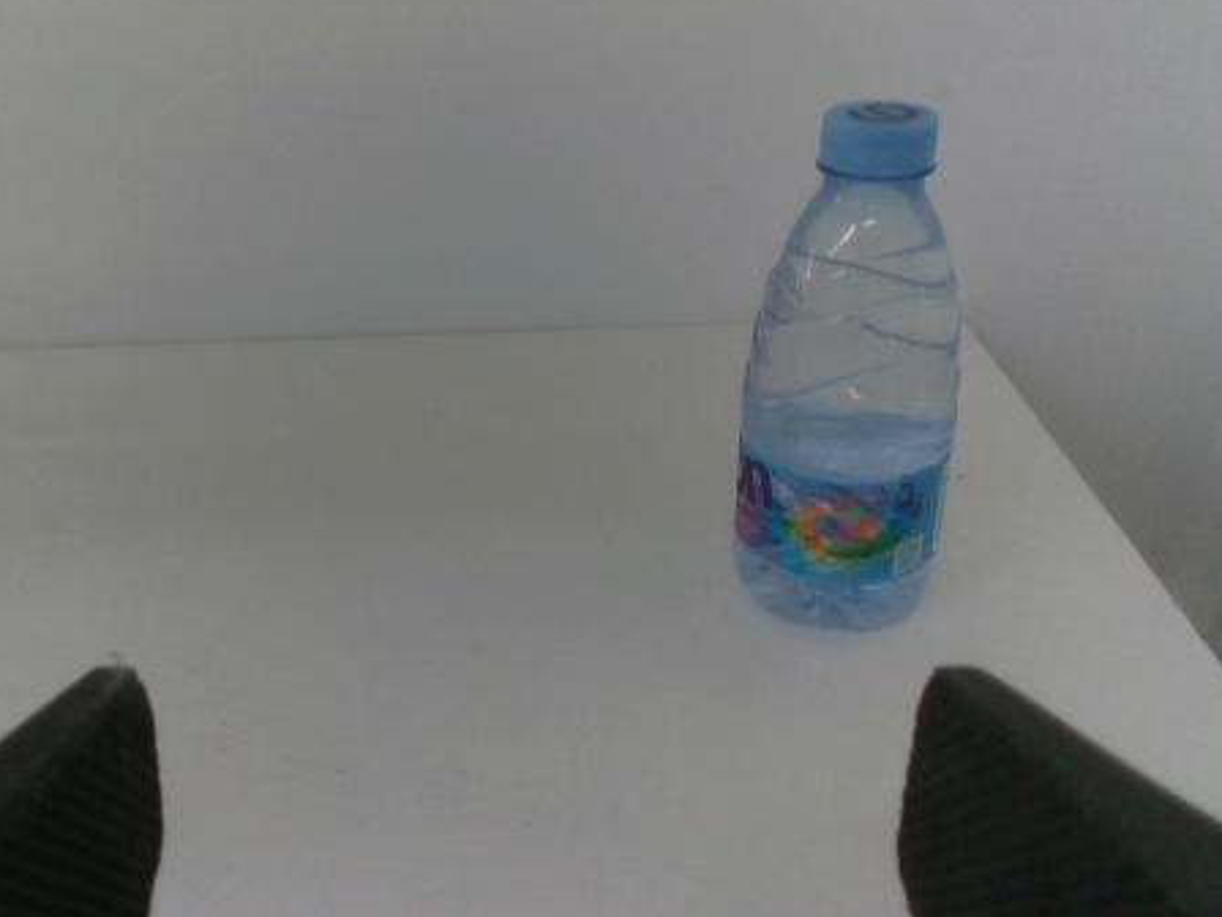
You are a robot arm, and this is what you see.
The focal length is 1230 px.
Would you mind estimating how wide the blue cap is in centimetres? Use a full sentence.
The physical width of the blue cap comes out to 2.9 centimeters.

Would you mind estimating how wide the bottle is in centimetres? Use a full sentence.
The physical width of the bottle comes out to 6.1 centimeters.

Estimate the physical length of the bottle from the picture. Report lengths in centimetres. Use a full sentence.
Judging from the image, the bottle is about 16.4 centimeters long.

